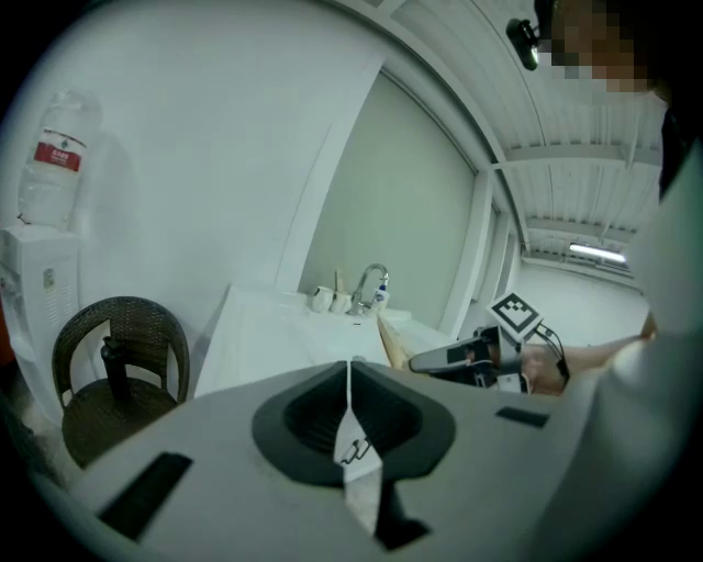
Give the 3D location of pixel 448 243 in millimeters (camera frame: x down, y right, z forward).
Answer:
(-362, 921, 1421)

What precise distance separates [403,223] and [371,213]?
0.908 ft

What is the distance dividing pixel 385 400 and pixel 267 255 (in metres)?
0.622

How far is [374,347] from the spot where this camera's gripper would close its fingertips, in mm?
698

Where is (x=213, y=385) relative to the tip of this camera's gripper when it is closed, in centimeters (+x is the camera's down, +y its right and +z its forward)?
(8.1, -18.4, 4.4)

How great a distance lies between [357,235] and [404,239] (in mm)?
388

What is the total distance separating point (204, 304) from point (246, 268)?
21.4 centimetres

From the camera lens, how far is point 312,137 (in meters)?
0.542

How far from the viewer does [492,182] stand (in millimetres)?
1503

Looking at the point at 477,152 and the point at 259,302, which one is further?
the point at 477,152

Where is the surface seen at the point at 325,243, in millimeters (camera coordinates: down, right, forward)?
(-193, -131, 818)

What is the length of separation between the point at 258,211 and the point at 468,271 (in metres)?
1.865

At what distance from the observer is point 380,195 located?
92.6 cm

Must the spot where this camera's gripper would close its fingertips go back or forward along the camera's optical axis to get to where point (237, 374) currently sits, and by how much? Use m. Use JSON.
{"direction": "forward", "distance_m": 0.086}

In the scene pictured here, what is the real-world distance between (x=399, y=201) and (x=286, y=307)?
36.98 inches

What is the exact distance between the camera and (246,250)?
535 mm

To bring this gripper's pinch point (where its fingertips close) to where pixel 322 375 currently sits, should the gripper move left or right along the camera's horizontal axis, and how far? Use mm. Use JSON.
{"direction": "left", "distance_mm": 24}

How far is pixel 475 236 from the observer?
1.525m

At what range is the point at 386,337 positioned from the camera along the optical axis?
9.80 inches

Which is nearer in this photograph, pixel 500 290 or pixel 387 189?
pixel 387 189

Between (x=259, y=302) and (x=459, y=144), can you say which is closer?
(x=259, y=302)

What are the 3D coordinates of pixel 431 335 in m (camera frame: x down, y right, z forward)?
(0.294, 0.431, 0.824)

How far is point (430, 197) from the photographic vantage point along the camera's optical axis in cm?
116.3

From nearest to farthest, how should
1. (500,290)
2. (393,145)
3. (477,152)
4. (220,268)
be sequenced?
(220,268)
(393,145)
(477,152)
(500,290)

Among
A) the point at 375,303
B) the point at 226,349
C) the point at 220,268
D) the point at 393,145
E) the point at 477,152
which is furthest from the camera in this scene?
the point at 477,152

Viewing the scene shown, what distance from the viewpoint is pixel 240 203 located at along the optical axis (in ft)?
1.604

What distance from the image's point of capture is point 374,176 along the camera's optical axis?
2.871 feet
